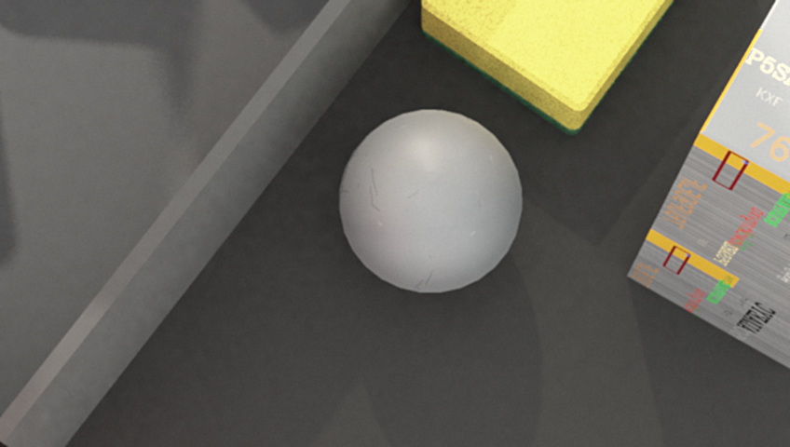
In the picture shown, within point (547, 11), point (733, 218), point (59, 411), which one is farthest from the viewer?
point (547, 11)

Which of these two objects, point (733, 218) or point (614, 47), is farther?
point (614, 47)

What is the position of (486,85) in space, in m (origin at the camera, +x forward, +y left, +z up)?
(0.721, -0.036, 0.054)

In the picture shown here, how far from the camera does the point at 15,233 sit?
2.311 ft

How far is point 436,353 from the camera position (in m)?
0.694

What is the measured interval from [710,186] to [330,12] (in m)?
0.161

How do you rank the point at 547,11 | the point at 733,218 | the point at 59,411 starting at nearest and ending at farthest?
the point at 733,218 < the point at 59,411 < the point at 547,11

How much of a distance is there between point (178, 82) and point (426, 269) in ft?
0.448

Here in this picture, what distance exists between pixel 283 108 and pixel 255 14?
78 mm

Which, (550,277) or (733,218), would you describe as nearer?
(733,218)

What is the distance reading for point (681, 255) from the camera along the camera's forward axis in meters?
0.638

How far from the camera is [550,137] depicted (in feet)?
2.346

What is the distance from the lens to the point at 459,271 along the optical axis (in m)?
0.655

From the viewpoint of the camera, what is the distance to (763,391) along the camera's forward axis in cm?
69.0

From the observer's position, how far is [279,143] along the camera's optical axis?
2.258ft

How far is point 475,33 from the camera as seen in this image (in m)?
0.690

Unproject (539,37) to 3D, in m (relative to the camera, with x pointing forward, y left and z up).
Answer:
(0.690, -0.054, 0.069)

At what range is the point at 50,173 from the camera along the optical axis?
71.0 cm

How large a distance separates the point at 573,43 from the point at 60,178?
0.664ft

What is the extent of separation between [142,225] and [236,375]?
0.224 feet

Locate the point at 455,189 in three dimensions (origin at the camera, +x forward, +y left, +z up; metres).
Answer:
(0.642, -0.021, 0.012)

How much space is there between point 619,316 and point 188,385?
0.164 meters
